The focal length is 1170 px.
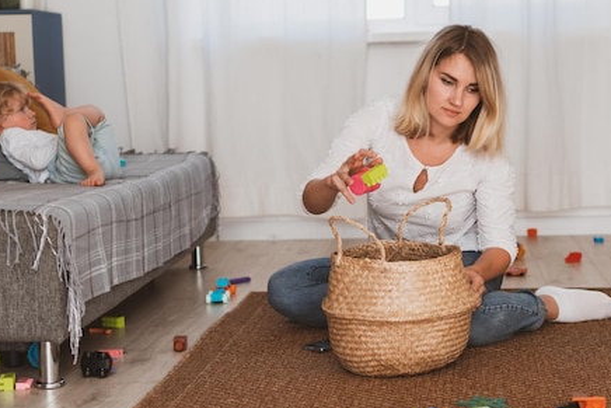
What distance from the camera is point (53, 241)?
256cm

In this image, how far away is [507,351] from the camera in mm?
2743

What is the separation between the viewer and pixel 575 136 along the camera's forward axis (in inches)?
180

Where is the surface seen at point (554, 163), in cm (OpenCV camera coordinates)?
(98, -16, 459)

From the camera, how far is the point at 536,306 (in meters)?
2.90

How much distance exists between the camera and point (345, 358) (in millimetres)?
2519

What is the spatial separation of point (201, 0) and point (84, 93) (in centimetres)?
66

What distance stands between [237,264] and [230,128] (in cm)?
69

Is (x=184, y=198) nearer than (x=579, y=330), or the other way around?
(x=579, y=330)

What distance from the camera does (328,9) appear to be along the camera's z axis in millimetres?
4607

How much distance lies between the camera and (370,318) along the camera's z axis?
2.41m

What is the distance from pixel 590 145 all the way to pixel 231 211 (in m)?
1.46

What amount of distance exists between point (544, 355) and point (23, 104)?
1745 mm

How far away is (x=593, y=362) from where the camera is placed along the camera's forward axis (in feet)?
8.61

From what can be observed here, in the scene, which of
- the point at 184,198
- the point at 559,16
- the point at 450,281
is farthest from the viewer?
the point at 559,16

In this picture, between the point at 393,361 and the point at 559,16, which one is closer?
the point at 393,361

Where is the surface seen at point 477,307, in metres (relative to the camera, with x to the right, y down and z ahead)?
(0.39, 0.24, 2.65)

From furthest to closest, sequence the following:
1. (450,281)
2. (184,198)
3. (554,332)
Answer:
(184,198) > (554,332) > (450,281)

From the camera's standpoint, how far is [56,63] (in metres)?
4.77

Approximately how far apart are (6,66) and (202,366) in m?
2.13

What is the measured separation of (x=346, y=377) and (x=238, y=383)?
0.78ft

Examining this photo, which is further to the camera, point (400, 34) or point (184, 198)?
point (400, 34)

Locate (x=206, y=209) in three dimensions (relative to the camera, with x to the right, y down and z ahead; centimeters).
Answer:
(-34, 2, 409)
